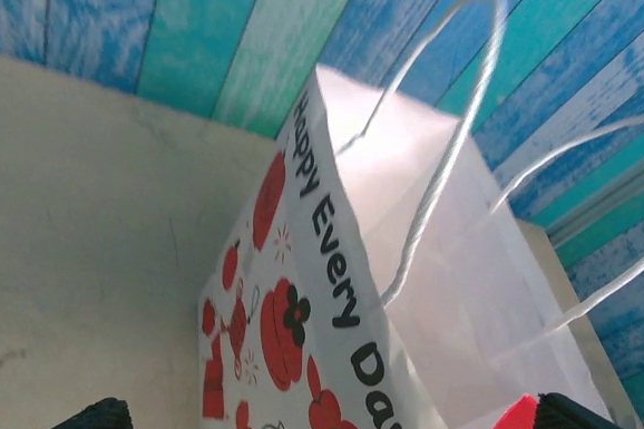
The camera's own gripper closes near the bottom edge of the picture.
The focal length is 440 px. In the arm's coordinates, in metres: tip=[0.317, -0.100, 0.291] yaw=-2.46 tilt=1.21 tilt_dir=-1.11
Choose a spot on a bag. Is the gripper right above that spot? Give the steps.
Bag: pixel (347, 403)
Where the gripper would land: below the picture
Gap right in the picture ≈ 0.043 m
Gap up in the picture ≈ 0.032 m
Picture right, in the arm's axes = (cos(yaw), sin(yaw)) = (cos(-2.46), sin(-2.46)) = (-0.777, -0.630)
Picture up, in the arm's axes = (-sin(yaw), cos(yaw)) = (0.630, -0.777)
Move = gap right × picture right + gap up × picture up = 0.043 × (-0.777, -0.630) + 0.032 × (0.630, -0.777) = (-0.013, -0.052) m
New position = tip + move = (0.317, -0.100) + (-0.013, -0.052) = (0.304, -0.152) m
Length of the move = √((-0.013)² + (-0.052)²) = 0.054 m
Lined up (within 0.02 m)? 0.054 ≥ 0.02, so no
